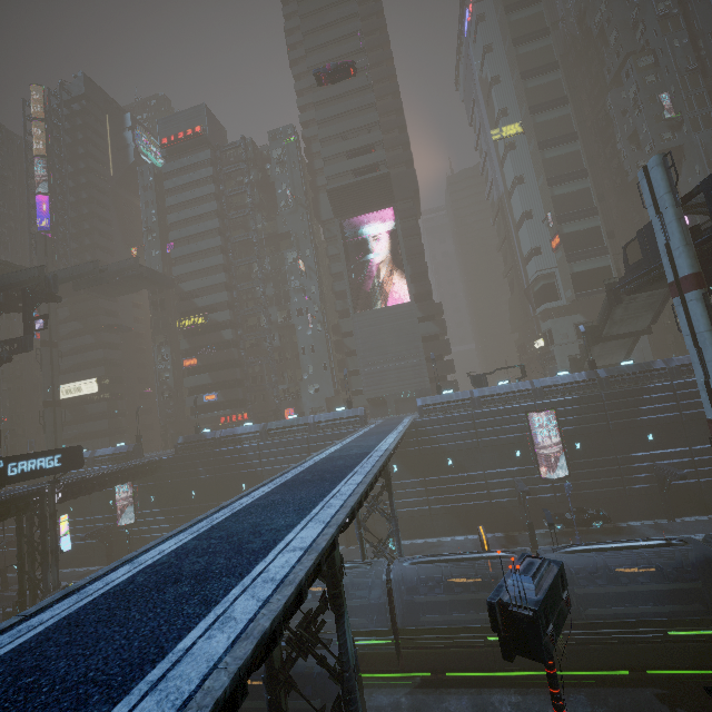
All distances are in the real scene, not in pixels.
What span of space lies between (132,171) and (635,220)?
308ft

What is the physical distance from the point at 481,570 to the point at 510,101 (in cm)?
6736

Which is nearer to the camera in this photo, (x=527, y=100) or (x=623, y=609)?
(x=623, y=609)

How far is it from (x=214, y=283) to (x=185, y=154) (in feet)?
76.7

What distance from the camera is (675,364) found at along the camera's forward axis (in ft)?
110

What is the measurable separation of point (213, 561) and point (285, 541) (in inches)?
56.8

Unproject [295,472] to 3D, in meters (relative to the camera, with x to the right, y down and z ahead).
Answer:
(-2.75, 5.27, 16.12)

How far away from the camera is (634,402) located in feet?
109

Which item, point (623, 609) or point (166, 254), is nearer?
point (623, 609)

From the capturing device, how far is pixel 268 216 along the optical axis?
200ft

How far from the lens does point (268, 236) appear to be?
57375 millimetres

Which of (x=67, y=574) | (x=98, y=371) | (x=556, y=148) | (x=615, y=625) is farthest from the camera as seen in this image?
(x=98, y=371)

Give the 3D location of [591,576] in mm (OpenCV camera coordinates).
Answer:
(12909, 12115, 19531)

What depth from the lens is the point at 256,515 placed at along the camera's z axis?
997 centimetres

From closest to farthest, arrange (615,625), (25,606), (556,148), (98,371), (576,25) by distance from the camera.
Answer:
(615,625) < (25,606) < (556,148) < (98,371) < (576,25)

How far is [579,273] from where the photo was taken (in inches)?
2013

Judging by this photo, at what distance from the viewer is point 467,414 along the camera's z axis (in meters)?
36.4

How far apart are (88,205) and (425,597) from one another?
80089 mm

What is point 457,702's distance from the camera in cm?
1822

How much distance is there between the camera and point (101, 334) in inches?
2415

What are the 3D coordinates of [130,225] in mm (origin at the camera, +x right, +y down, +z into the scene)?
(-45918, -26644, 72562)

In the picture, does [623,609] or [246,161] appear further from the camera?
[246,161]

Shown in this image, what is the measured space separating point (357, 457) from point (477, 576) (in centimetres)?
968
